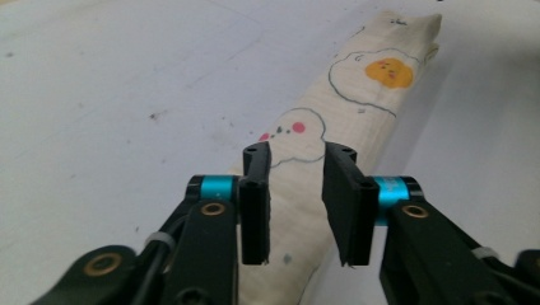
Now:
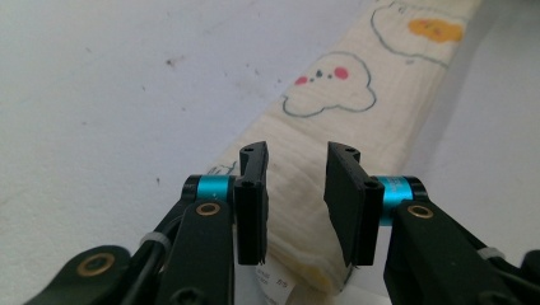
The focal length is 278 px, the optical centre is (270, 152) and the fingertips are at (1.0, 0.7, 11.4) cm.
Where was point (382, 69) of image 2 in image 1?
[336, 119]
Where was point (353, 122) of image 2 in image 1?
[306, 172]
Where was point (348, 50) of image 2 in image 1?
[306, 105]
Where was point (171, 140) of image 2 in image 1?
[151, 191]
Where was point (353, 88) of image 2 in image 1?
[308, 140]
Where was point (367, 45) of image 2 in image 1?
[323, 98]
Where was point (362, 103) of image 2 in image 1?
[315, 154]
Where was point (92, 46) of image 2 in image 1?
[84, 101]
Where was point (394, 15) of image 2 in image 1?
[350, 65]
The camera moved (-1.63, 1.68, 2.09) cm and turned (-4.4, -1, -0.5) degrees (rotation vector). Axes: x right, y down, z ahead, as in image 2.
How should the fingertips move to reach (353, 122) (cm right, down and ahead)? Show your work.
In image 1: (306, 172)
Lens distortion: small
With the camera's turn undone = (306, 172) rotated by (4.4, 1, 0.5) degrees = (311, 151)
Parallax in x = 311 - 353 = -42 px
Pixels from centre = 311 - 270 = 41 px
Depth = (focal length · move right - pixels from centre · move ahead) / parallax = (278 · (-1.63) - 41 · 2.09) / (-42) = (-453.14 - 85.69) / (-42) = -538.83 / (-42) = 12.8 cm
Right of the camera = (x - centre x) · depth / focal length = (353 - 270) · 12.8 / 278 = 3.8 cm
Down from the camera = (y - centre y) · depth / focal length = (122 - 152) · 12.8 / 278 = -1.4 cm
From the fingertips = (right, down, depth) - fingertips = (3.8, -1.4, 12.8) - (1.0, 0.7, 11.4) = (2.8, -2.1, 1.4) cm
Between the fingers? no
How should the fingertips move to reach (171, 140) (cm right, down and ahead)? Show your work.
In image 1: (151, 191)
Lens distortion: small
With the camera's turn undone = (151, 191) rotated by (4.4, 1, 0.5) degrees = (157, 168)
Parallax in y = 168 - 140 = 28 px
Pixels from centre = 168 - 152 = 16 px
Depth = (focal length · move down - pixels from centre · move ahead) / parallax = (278 · 1.68 - 16 · 2.09) / 28 = (467.04 - 33.44) / 28 = 433.6 / 28 = 15.5 cm
Right of the camera = (x - centre x) · depth / focal length = (171 - 270) · 15.5 / 278 = -5.5 cm
Down from the camera = (y - centre y) · depth / focal length = (140 - 152) · 15.5 / 278 = -0.7 cm
From the fingertips = (right, down, depth) - fingertips = (-5.5, -0.7, 15.5) - (1.0, 0.7, 11.4) = (-6.5, -1.4, 4.1) cm
Between the fingers? no
